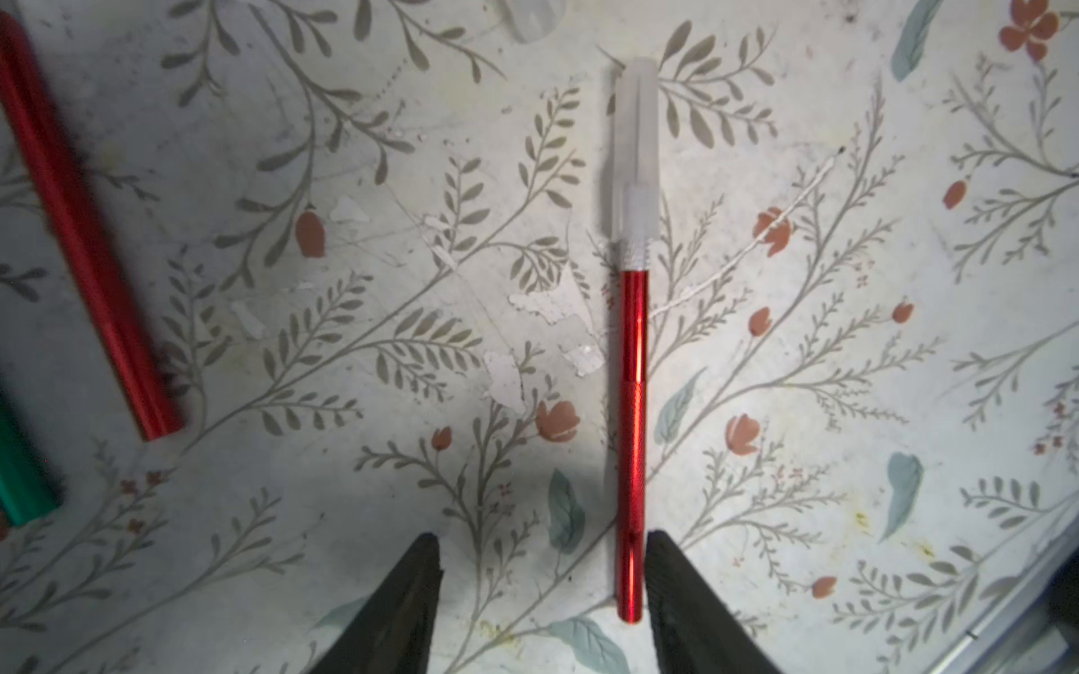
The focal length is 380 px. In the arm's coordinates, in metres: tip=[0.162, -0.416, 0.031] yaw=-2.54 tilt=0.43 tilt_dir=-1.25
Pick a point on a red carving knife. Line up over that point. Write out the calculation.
Red carving knife: at (635, 209)
Where the gripper would land: (532, 519)
Gap right in the image ≈ 0.025 m
Gap up in the image ≈ 0.081 m
Image right, in the arm's axes = (cos(yaw), sin(yaw)) = (cos(-2.54), sin(-2.54)) = (-0.824, -0.566)
Image up, in the arm's axes = (-sin(yaw), cos(yaw)) = (0.566, -0.824)
Move = gap right × image right + gap up × image up = 0.025 × (-0.824, -0.566) + 0.081 × (0.566, -0.824) = (0.025, -0.081) m
New position = tip + move = (0.162, -0.416) + (0.025, -0.081) = (0.187, -0.497) m
Distance to move = √(0.025² + (-0.081)²) = 0.085 m
Already lined up (within 0.02 m)? 0.085 ≥ 0.02, so no
